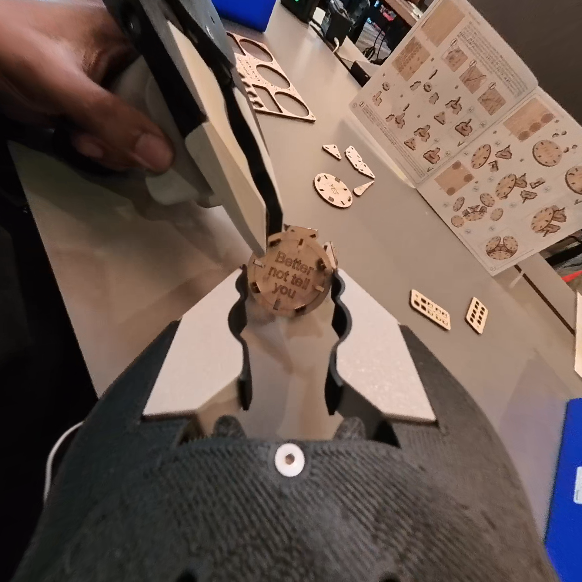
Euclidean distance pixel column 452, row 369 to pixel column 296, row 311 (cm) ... 18.6
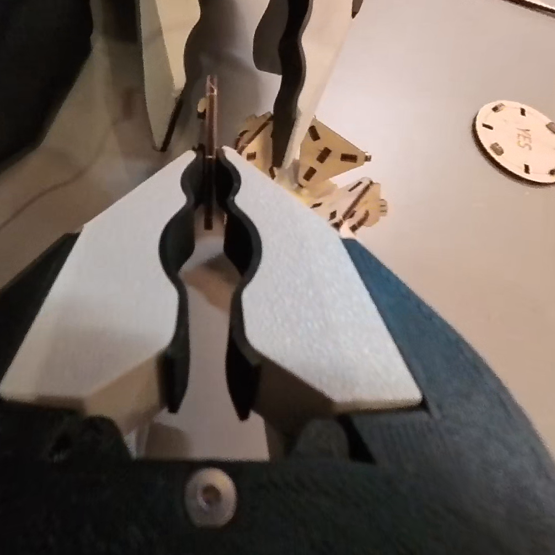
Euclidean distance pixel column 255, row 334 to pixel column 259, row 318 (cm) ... 0.4
